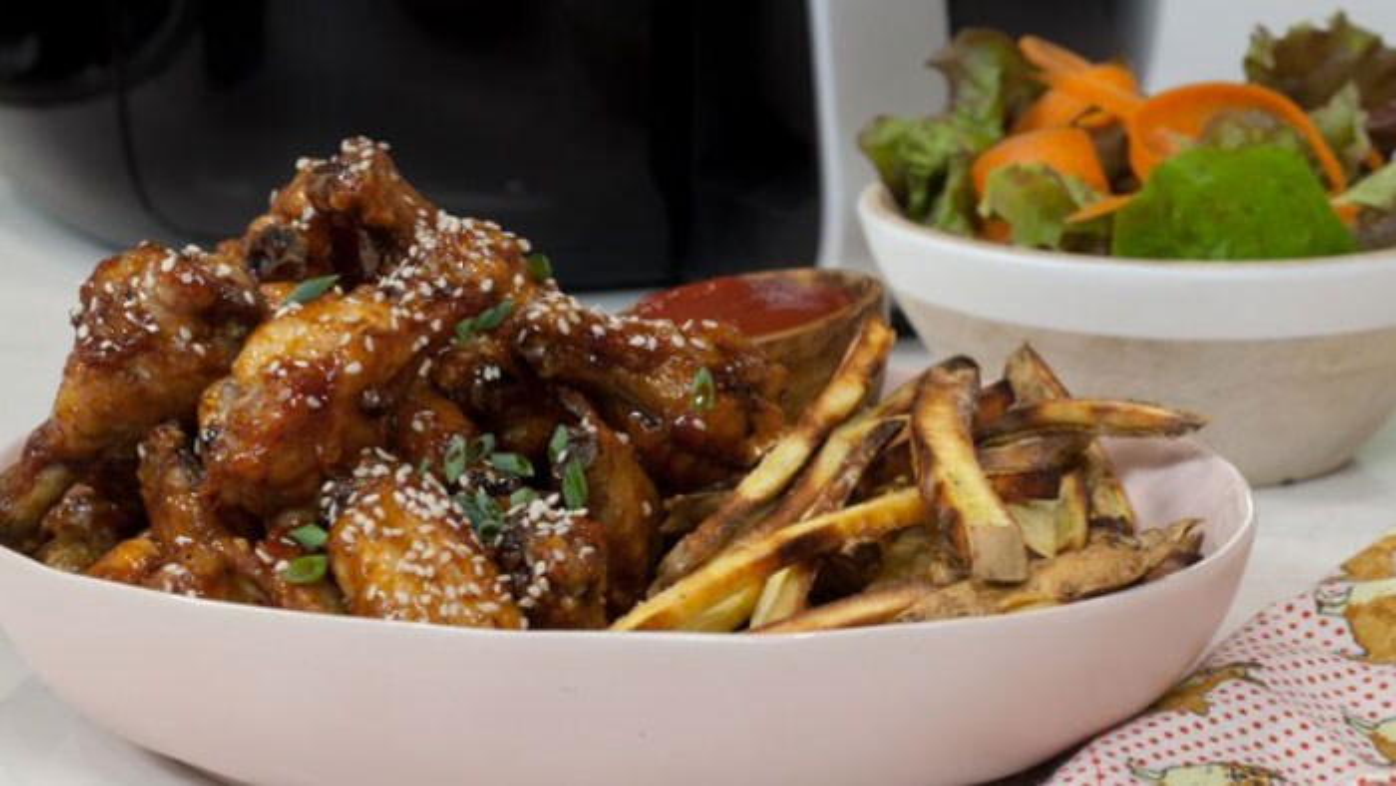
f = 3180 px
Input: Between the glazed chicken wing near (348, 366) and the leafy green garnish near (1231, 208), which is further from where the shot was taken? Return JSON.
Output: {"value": "leafy green garnish"}
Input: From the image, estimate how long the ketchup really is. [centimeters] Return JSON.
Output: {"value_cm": 5.7}
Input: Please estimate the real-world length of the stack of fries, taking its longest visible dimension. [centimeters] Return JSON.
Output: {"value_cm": 13.4}
